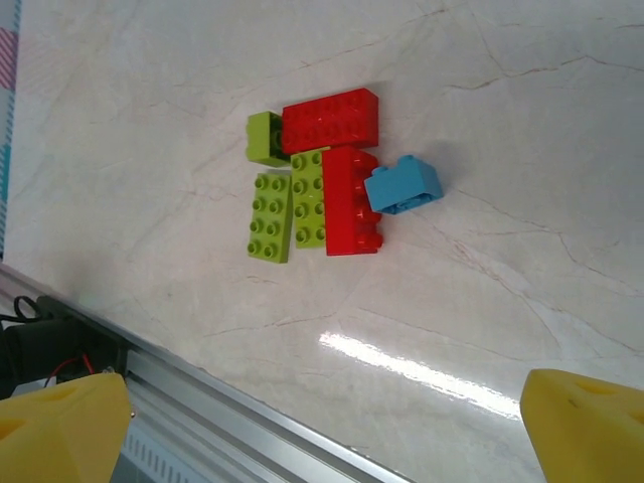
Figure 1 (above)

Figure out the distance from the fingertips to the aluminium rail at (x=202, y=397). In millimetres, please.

288 millimetres

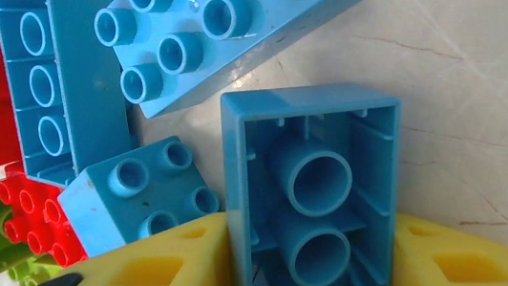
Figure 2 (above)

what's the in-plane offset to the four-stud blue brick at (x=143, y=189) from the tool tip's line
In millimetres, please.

left by 43 millimetres, then up by 5 millimetres

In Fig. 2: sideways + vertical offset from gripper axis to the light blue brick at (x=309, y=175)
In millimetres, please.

right by 0 millimetres, then up by 21 millimetres

